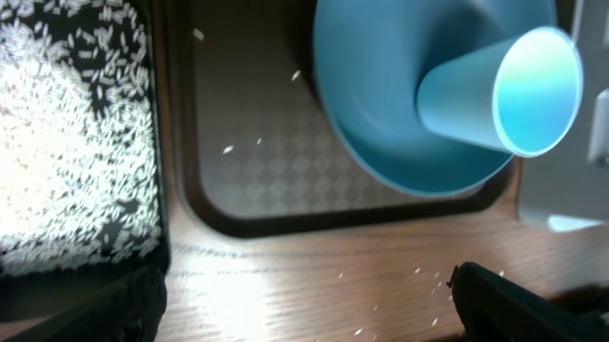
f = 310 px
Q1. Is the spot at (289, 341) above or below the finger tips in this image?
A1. Below

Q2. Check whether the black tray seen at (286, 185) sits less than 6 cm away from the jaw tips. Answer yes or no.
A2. No

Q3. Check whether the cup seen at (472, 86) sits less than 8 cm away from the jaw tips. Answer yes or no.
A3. No

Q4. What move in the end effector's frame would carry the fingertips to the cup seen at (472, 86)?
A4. Right: 10.4 cm, up: 3.5 cm and forward: 12.6 cm

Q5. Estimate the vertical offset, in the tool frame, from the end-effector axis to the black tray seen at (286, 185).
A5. Down: 4.1 cm

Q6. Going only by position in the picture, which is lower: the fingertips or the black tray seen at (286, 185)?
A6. The fingertips

